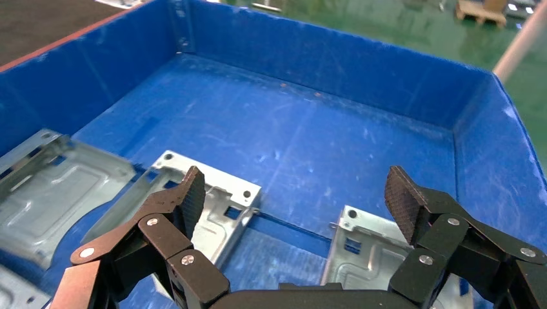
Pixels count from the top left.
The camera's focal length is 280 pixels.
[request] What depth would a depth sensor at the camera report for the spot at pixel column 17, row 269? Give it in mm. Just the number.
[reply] 236
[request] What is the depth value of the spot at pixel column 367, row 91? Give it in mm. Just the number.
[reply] 426
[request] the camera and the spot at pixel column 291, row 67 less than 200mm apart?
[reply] no
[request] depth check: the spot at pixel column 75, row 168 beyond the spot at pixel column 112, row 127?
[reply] no
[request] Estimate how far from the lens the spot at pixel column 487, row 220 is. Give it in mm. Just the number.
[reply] 272
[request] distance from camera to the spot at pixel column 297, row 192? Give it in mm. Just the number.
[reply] 322
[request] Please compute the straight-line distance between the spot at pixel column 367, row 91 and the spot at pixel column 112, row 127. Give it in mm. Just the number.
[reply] 363
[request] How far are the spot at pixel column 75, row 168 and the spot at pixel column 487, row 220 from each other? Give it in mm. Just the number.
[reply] 429
